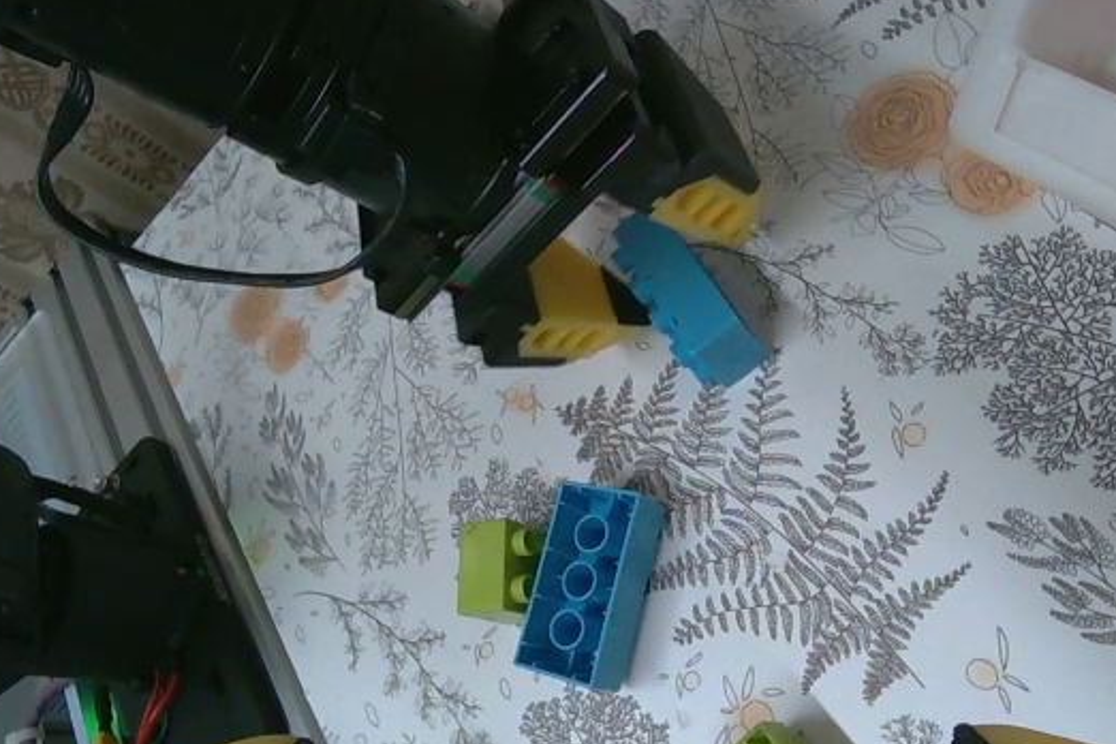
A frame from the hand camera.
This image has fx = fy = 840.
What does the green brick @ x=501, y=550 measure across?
0.025 m.

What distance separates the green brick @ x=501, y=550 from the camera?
0.280 m.

